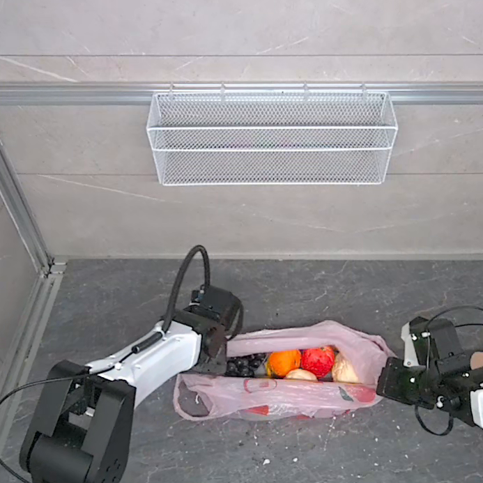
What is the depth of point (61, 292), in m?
1.170
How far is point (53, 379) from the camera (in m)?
0.527
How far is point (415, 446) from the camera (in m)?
0.933
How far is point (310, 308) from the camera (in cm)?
113.8
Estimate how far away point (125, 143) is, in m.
1.021
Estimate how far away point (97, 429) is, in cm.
50.7
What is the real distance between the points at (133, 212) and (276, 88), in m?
0.441
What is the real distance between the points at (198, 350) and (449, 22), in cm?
69.3
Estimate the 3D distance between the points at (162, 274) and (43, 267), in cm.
31.0
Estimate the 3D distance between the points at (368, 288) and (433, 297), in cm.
14.9
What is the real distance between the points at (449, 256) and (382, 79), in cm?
49.4
